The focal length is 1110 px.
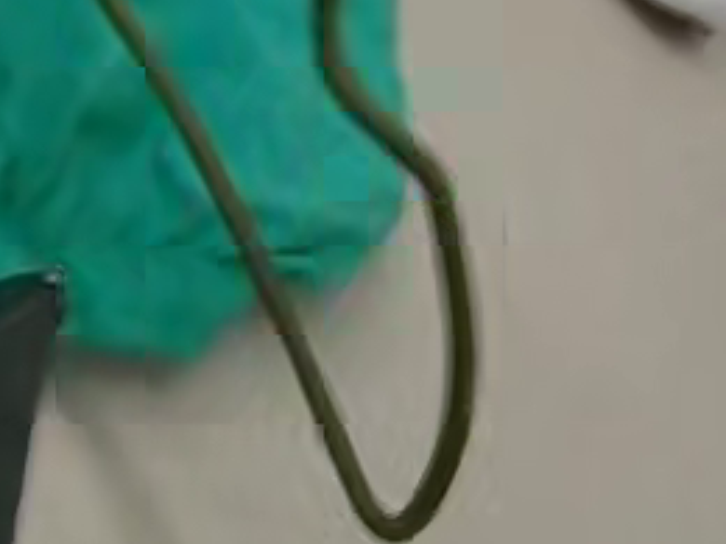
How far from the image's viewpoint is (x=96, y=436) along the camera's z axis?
0.258m

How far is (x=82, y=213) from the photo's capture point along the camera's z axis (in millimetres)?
259

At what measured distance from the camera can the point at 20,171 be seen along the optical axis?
0.836ft

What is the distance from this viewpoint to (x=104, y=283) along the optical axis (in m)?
0.259

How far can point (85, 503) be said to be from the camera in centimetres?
25.1

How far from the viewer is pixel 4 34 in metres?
0.264

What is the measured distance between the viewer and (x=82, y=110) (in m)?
0.258
